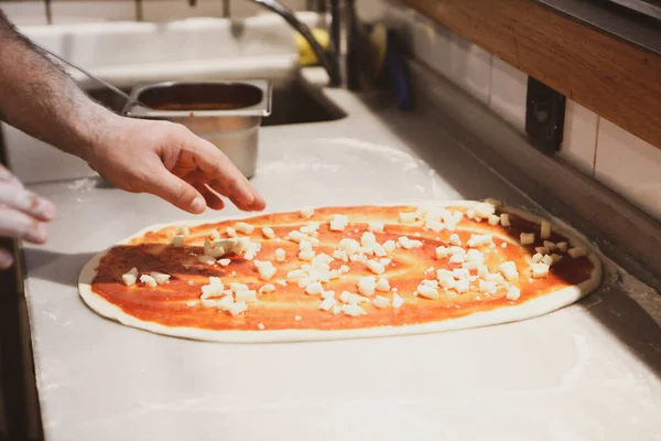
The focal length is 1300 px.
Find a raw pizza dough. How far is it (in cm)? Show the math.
Position in the image: (351, 333)
Edges: (91, 307), (598, 280)
Size in pixels = sqrt((598 - 91)^2 + (307 - 280)^2) = 508 px
Real size ≈ 54.2 cm
Depth = focal length * real size / size in pixels = 1300 * 54.2 / 508 = 138.7 cm
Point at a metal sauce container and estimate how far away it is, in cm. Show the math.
Position in the image: (210, 113)
Edges: (131, 92), (259, 125)
Size in pixels = sqrt((259 - 131)^2 + (125 - 92)^2) = 132 px
Real size ≈ 17.8 cm
Depth = focal length * real size / size in pixels = 1300 * 17.8 / 132 = 175.3 cm
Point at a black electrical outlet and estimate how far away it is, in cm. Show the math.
Position in the image: (544, 116)
Edges: (538, 81), (549, 152)
Size in pixels = sqrt((549 - 538)^2 + (152 - 81)^2) = 72 px
Real size ≈ 9.2 cm
Depth = focal length * real size / size in pixels = 1300 * 9.2 / 72 = 166.1 cm
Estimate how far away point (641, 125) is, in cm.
138.1
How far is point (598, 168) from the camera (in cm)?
156.5
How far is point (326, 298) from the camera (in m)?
1.415
